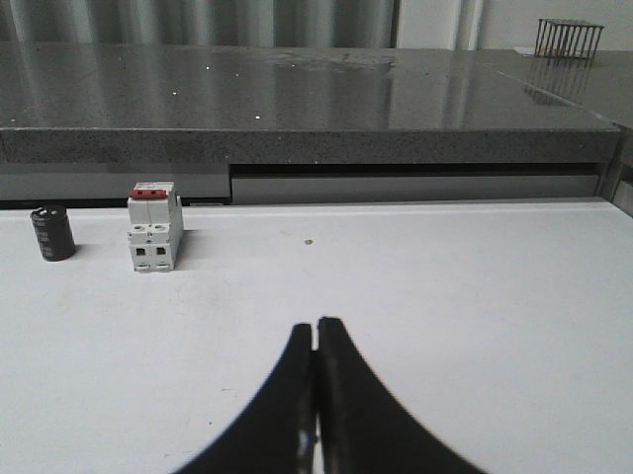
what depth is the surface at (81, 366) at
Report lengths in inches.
13.7in
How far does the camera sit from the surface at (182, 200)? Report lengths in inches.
23.1in
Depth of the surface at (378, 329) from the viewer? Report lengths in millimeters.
395mm
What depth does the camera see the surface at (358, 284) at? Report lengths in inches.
17.7in
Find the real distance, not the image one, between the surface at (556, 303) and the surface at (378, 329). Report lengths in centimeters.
16.7cm
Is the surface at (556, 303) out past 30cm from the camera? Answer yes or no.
yes
